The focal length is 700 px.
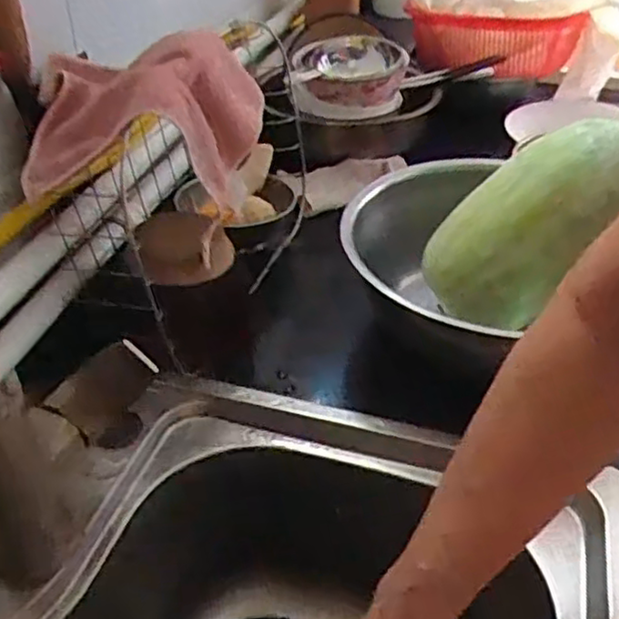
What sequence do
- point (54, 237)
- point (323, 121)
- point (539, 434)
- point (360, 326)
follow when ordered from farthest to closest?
point (323, 121), point (360, 326), point (54, 237), point (539, 434)

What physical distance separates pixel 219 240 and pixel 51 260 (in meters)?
0.131

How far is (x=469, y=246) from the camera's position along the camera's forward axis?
1.819 feet

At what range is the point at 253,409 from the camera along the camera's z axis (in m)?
0.551

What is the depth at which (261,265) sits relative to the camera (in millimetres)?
694

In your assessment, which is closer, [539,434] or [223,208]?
[539,434]

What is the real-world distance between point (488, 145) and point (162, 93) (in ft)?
2.131

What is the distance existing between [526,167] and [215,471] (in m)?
0.338

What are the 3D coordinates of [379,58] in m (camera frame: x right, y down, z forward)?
(0.085, -0.306, 0.850)

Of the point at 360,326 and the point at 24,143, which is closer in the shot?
the point at 24,143

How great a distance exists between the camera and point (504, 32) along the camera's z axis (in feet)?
2.841

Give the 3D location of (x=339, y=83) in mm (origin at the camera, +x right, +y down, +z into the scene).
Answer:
(34, -257, 792)

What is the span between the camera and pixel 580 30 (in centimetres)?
86.6

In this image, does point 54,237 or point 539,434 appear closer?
point 539,434

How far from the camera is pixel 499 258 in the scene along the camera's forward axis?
545mm

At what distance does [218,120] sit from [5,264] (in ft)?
0.639

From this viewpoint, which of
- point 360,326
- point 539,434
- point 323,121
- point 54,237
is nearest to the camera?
point 539,434

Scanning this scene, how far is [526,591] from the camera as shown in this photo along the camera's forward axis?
0.493 m

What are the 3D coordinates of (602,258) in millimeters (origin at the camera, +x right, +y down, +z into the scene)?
(145, -25, 345)

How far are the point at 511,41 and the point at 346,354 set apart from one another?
0.492 metres

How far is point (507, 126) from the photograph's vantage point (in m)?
0.910

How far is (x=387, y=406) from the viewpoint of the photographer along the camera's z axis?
2.102 feet

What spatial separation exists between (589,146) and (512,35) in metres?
0.402
